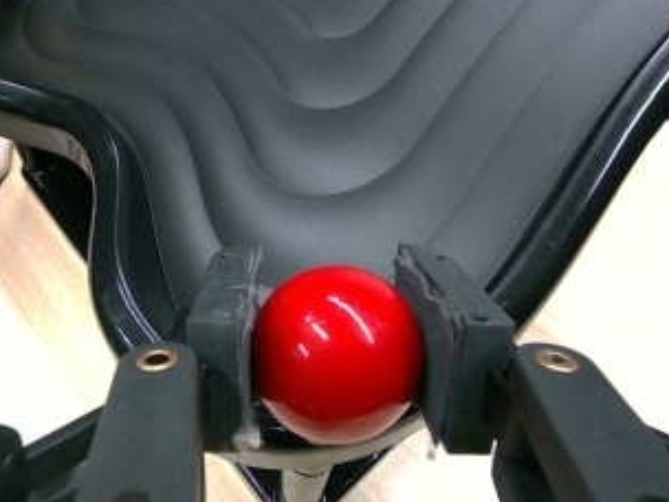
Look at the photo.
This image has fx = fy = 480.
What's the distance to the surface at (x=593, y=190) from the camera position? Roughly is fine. 14 centimeters
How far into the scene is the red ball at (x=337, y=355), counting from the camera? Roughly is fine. 8 centimeters
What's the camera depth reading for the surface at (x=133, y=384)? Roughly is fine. 6 centimeters
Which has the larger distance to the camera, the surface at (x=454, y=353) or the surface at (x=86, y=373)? the surface at (x=86, y=373)
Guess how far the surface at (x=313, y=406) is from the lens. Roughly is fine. 8 centimeters
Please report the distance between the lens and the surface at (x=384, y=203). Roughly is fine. 16 centimeters
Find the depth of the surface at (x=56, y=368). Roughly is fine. 22 centimeters
